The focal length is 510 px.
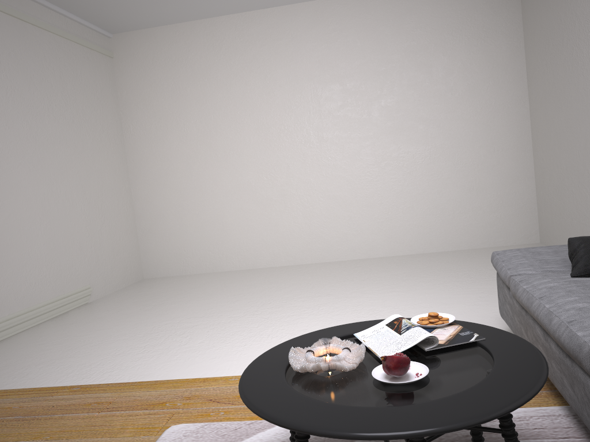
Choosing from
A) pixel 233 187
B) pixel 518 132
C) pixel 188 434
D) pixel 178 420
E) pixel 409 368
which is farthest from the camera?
pixel 233 187

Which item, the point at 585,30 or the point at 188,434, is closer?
the point at 188,434

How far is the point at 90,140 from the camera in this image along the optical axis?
5934 millimetres

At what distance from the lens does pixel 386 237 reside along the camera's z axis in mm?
6354

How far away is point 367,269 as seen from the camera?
569 centimetres

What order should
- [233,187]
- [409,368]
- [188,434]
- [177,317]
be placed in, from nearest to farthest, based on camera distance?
[409,368], [188,434], [177,317], [233,187]

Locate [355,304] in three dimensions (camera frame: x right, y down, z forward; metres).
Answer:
(0.33, 0.68, 4.20)

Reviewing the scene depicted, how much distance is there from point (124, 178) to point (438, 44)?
4.25 m

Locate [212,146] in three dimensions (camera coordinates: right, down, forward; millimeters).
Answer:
(-1322, -964, 6545)

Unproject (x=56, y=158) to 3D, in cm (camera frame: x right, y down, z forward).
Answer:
(-268, -65, 529)

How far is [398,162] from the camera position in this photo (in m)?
6.24

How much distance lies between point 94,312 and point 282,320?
2242 mm

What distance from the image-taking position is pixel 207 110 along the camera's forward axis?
651 centimetres

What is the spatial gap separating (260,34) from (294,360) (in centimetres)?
548

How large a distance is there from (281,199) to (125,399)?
13.2 feet

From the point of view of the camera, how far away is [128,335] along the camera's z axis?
13.3ft

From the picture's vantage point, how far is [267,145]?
645cm

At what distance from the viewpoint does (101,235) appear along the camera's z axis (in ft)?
19.5

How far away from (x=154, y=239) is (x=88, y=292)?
54.4 inches

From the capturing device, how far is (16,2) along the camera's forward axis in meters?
4.93

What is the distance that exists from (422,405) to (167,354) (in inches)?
99.1

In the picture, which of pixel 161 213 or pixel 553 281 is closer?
pixel 553 281

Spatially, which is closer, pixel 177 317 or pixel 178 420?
pixel 178 420
